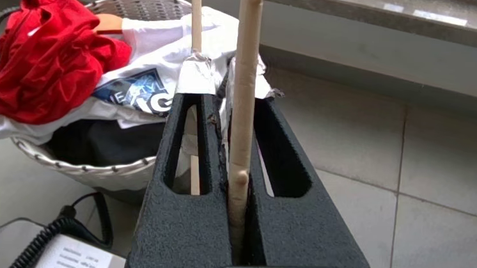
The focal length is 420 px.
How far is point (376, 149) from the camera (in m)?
0.923
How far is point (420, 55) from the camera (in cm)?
85.0
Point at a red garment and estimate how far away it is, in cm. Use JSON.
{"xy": [56, 59], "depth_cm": 59.1}
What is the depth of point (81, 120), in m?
0.661
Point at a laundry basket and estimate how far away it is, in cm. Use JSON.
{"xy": [121, 180], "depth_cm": 60.4}
